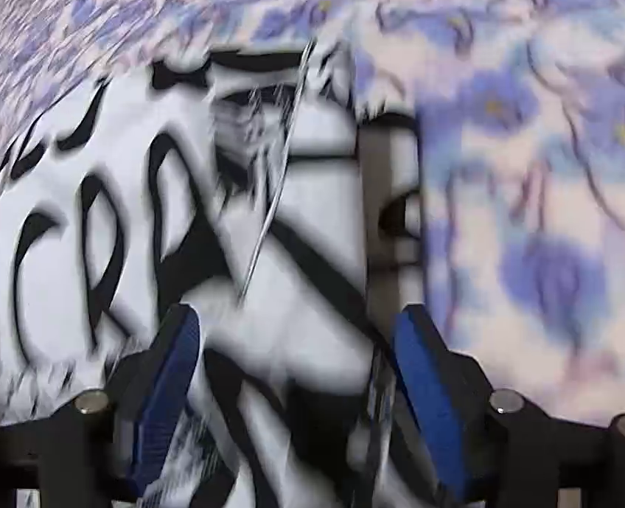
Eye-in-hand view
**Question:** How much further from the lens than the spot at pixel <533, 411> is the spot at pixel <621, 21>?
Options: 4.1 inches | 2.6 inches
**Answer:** 4.1 inches

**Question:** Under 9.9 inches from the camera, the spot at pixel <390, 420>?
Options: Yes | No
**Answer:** Yes

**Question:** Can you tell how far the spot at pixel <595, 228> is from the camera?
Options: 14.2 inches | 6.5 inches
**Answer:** 6.5 inches

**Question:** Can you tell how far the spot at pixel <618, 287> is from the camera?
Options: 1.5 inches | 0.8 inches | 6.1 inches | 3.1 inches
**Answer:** 6.1 inches

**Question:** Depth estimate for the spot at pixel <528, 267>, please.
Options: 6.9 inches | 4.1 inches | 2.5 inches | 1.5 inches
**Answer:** 6.9 inches

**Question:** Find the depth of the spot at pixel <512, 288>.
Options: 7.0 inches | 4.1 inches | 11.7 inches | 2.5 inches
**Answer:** 7.0 inches

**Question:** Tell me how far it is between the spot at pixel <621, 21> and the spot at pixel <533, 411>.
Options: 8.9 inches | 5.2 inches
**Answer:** 8.9 inches

